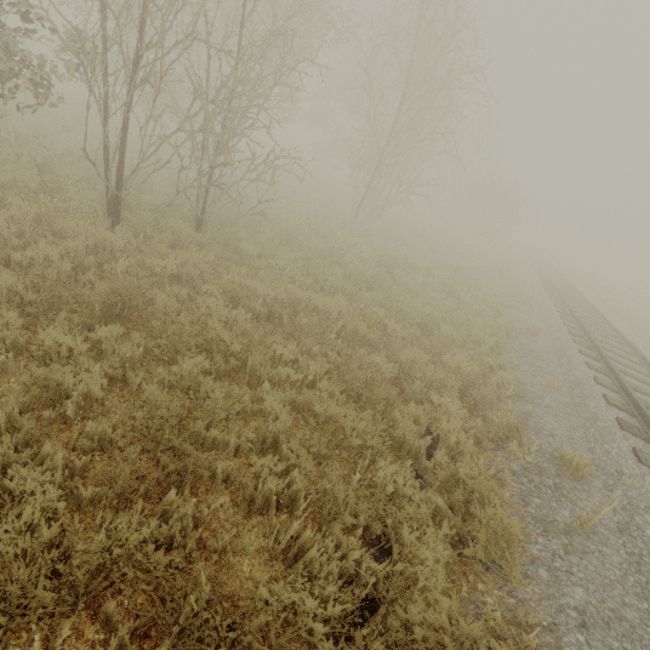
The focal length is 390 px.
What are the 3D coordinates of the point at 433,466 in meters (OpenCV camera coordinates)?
(1.35, 1.78, 5.07)

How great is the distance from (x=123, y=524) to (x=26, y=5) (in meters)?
10.0

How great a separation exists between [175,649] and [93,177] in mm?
10449

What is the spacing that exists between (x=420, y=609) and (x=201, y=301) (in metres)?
4.29

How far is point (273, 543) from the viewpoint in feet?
10.9

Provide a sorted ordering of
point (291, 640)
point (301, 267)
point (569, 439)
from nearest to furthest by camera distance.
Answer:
point (291, 640) → point (569, 439) → point (301, 267)

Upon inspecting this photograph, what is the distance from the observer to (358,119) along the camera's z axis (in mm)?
32249

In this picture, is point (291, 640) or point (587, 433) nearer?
point (291, 640)

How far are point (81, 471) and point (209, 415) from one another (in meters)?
1.23

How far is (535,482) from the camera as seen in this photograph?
4681 millimetres

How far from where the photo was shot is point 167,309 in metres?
5.21

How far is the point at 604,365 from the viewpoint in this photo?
9.58 meters

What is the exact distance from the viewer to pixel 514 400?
672cm

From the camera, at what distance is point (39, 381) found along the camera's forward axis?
343cm

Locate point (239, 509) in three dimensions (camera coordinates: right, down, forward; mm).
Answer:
(-737, 1565, 3323)

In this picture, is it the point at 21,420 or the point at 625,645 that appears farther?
the point at 625,645

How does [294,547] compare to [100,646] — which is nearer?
[100,646]

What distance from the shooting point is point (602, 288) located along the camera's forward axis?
113ft

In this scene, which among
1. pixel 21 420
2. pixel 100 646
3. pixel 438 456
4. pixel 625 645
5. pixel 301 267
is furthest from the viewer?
pixel 301 267

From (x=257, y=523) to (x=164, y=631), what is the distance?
3.57 ft

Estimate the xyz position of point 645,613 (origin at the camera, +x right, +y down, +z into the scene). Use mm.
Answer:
(2667, 2400, 3509)
